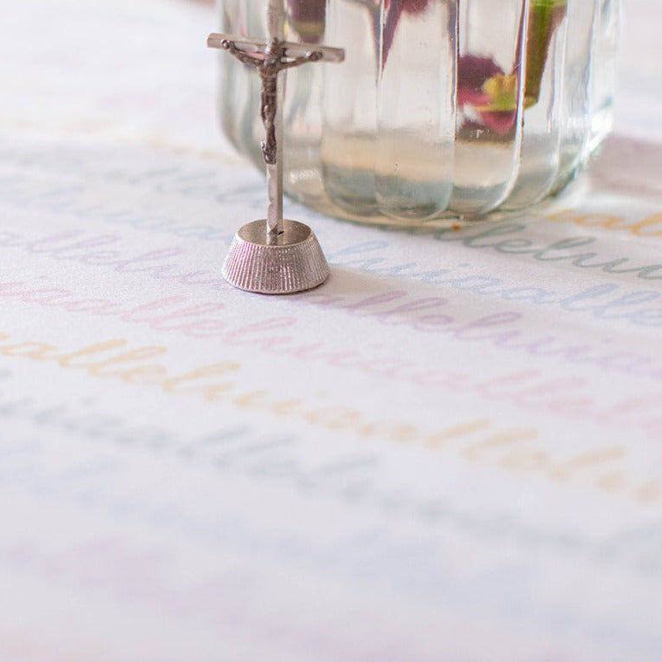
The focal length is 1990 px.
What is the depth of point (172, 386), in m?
0.313
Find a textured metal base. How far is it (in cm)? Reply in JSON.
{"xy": [275, 260], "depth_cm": 33.7}
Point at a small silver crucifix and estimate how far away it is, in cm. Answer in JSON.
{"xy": [276, 230], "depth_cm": 33.8}
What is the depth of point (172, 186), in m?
0.384
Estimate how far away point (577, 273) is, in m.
0.346
